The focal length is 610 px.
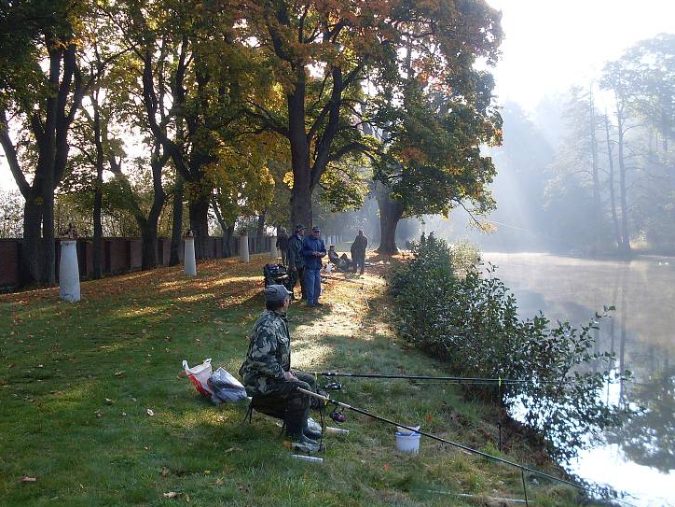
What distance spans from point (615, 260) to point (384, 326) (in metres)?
39.5

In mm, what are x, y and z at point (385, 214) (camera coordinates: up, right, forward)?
(2476, 3030, 38267)

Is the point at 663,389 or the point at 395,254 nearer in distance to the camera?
the point at 663,389

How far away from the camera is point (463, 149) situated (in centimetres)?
1687

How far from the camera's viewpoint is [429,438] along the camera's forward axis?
7418 mm

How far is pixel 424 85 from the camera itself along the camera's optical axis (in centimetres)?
1863

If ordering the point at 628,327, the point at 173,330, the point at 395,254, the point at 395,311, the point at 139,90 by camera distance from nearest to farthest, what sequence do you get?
the point at 173,330 < the point at 395,311 < the point at 628,327 < the point at 139,90 < the point at 395,254

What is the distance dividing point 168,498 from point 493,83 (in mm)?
19478

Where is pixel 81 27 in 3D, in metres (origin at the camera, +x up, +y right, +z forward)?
(5.67, -6.43, 15.13)

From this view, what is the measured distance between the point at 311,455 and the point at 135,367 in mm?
3651

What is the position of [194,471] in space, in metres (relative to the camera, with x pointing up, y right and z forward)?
(-1.83, -1.21, 5.14)

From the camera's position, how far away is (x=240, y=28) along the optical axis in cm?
1565

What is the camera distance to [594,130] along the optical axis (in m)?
58.7

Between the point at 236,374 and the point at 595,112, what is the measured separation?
5865 cm

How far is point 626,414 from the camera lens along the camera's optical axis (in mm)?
8926

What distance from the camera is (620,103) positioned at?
54478mm

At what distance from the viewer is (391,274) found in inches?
975

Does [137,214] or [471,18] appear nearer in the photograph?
[471,18]

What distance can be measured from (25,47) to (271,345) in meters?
8.57

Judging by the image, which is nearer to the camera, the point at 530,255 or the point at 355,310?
the point at 355,310

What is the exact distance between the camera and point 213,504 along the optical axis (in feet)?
14.8

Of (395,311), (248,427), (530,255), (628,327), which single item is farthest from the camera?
(530,255)

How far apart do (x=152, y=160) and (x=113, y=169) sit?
13.1 ft
